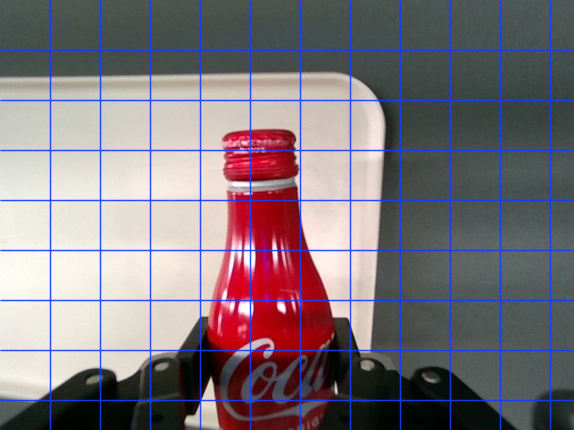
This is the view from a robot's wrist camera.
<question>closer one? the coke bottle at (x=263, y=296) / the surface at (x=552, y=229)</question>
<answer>the coke bottle at (x=263, y=296)</answer>
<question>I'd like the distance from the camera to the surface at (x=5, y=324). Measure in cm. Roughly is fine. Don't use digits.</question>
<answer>thirty-one centimetres</answer>
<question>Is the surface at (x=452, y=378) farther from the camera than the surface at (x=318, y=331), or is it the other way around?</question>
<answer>the surface at (x=318, y=331)</answer>
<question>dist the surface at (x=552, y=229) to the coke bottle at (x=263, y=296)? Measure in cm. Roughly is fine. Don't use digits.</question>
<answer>twenty-two centimetres</answer>
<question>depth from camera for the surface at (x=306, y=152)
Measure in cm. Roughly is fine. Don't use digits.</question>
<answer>twenty-four centimetres</answer>
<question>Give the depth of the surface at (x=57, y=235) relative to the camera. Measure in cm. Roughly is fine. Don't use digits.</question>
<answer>twenty-eight centimetres</answer>
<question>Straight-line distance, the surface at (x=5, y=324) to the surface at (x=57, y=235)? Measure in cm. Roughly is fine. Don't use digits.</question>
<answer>ten centimetres</answer>
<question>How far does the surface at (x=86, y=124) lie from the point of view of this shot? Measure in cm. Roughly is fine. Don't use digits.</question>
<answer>twenty-seven centimetres</answer>
